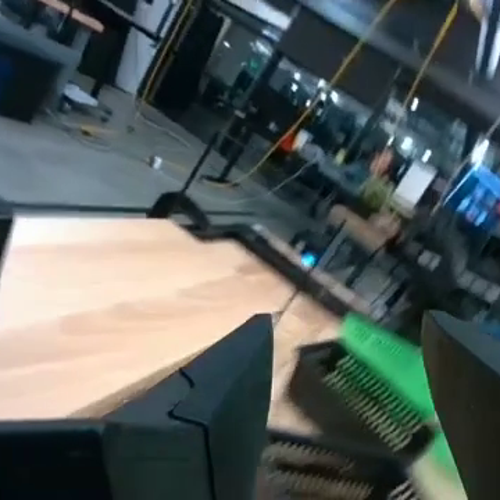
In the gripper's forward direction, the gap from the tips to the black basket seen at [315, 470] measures 18 centimeters.
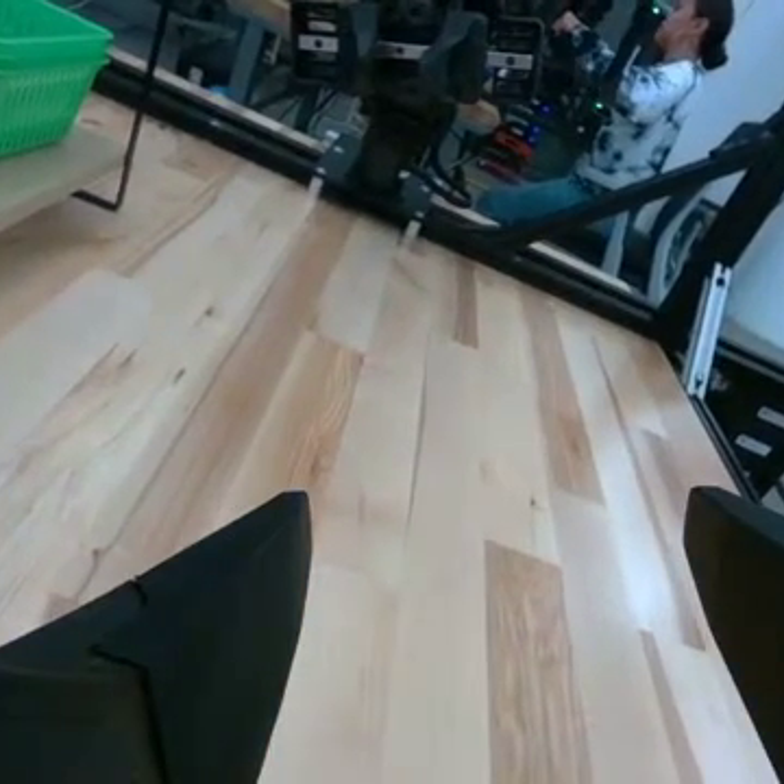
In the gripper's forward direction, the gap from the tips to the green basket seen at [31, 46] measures 30 centimeters.
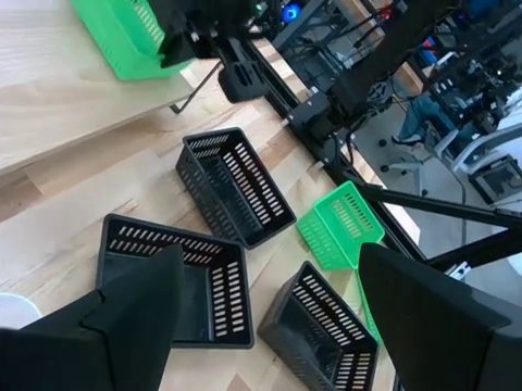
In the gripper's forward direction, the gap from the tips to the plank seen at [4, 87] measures 24 centimeters.
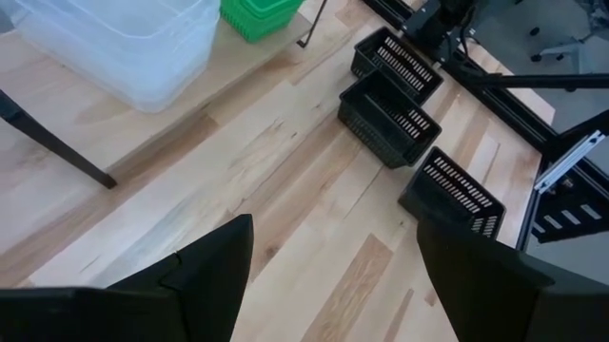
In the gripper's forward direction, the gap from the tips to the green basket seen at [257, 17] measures 37 centimeters.
